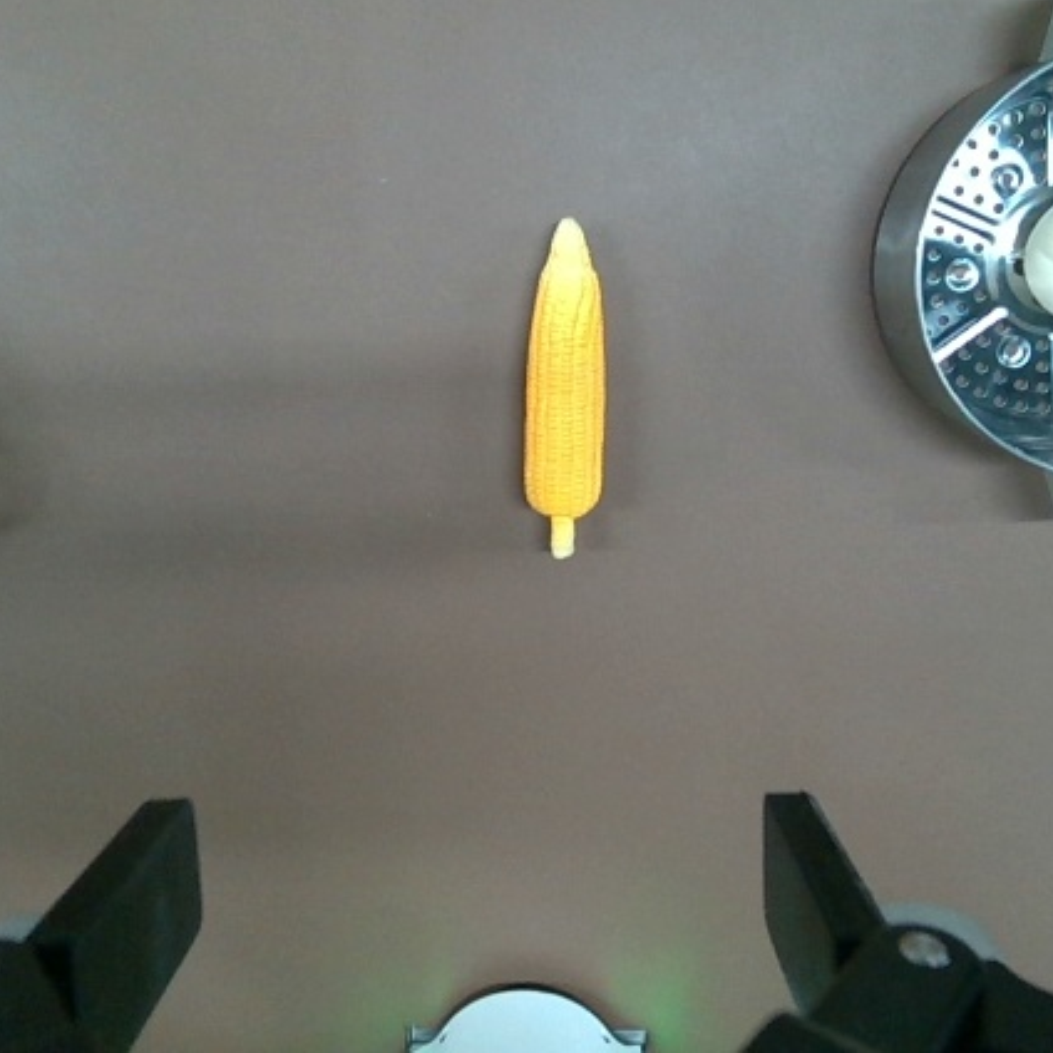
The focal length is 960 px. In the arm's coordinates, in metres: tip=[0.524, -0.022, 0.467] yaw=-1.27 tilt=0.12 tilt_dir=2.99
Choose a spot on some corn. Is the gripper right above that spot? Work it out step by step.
Corn: pixel (567, 371)
Going straight down, the gripper lands at: (557, 406)
Offset right in the picture: about 0.006 m
Offset up in the picture: about 0.021 m
Picture right, in the arm's axes = (cos(yaw), sin(yaw)) = (cos(-1.27), sin(-1.27)) = (0.296, -0.955)
Picture up, in the arm's axes = (-sin(yaw), cos(yaw)) = (0.955, 0.296)
Move = offset right * picture right + offset up * picture up = 0.006 * (0.296, -0.955) + 0.021 * (0.955, 0.296) = (0.022, 0.000) m
Target = tip + move = (0.524, -0.022) + (0.022, 0.000) = (0.546, -0.022) m
Length of the move = sqrt(0.022^2 + 0.000^2) = 0.022 m
Lined up (within 0.02 m)? 0.022 >= 0.02, so no
